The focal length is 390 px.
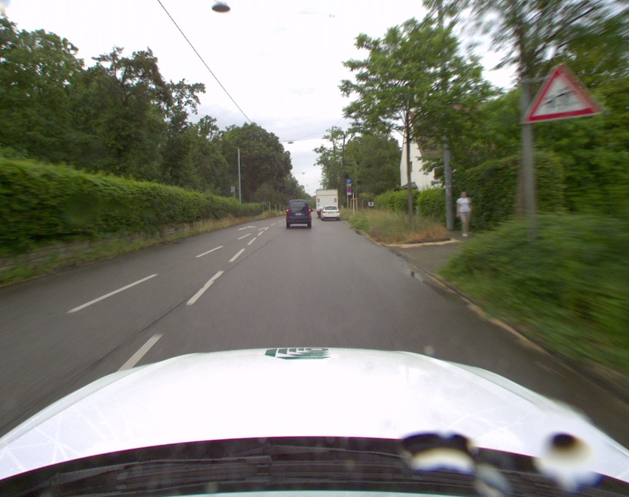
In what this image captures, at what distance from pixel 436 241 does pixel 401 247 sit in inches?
55.7

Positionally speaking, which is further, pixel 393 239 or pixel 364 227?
pixel 364 227

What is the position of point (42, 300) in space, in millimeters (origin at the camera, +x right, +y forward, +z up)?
(-4474, 6230, -839)

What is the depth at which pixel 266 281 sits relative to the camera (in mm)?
7745

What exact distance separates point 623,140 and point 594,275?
671 inches

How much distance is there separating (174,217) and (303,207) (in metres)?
7.96

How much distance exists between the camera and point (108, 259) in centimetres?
1183

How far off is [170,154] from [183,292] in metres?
34.4

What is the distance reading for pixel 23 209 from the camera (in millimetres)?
8872

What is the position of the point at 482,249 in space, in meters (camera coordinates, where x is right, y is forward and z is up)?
(2.73, 6.57, 0.01)

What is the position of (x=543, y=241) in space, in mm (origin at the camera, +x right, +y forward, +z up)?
(2767, 4914, 111)

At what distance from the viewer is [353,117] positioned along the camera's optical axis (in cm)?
1400

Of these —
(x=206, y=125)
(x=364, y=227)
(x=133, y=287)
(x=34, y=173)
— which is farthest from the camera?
(x=206, y=125)

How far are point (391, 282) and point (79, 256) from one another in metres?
9.00

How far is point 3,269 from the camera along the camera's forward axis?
27.2 feet

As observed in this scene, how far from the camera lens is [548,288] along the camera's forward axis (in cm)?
499

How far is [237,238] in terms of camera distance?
58.3ft

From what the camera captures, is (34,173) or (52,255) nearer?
(34,173)

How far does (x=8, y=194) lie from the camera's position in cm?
817

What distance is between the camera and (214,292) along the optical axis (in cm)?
683

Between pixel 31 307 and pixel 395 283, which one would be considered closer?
pixel 31 307

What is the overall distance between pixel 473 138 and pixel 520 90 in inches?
318

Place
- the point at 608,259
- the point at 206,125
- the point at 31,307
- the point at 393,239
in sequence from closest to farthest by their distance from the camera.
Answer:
the point at 608,259 → the point at 31,307 → the point at 393,239 → the point at 206,125
